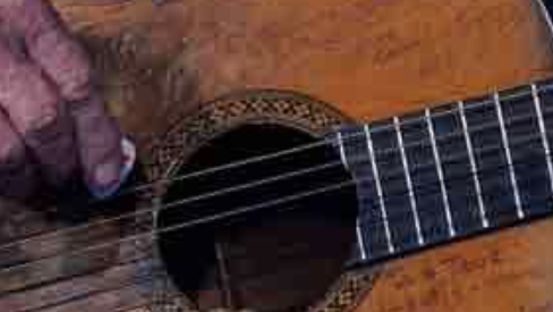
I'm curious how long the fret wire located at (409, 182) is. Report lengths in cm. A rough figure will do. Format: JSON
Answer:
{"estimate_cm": 6}
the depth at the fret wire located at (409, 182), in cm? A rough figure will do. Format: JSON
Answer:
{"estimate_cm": 112}
